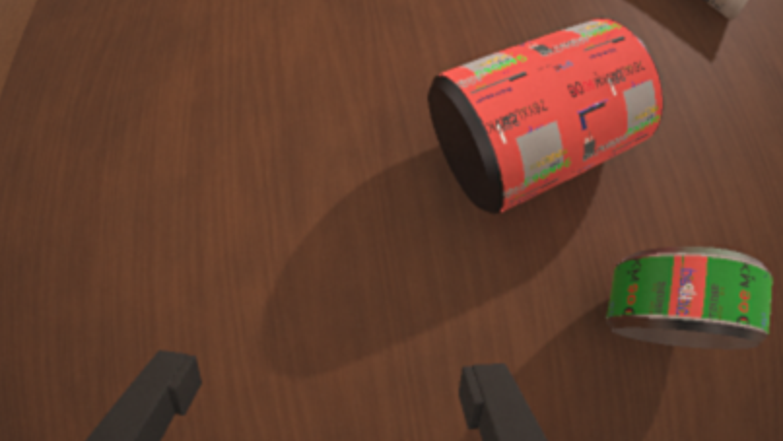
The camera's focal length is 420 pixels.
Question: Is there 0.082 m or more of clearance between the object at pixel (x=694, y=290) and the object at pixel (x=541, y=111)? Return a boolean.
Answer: False

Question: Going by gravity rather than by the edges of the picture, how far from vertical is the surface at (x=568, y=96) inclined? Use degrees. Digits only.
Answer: 72

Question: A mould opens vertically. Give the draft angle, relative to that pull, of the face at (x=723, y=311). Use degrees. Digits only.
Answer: 76

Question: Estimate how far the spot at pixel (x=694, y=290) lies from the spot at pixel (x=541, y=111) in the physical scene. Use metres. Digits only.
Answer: 0.098

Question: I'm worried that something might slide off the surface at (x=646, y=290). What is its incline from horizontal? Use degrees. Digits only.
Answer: 64

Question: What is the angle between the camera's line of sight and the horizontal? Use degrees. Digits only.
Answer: 74

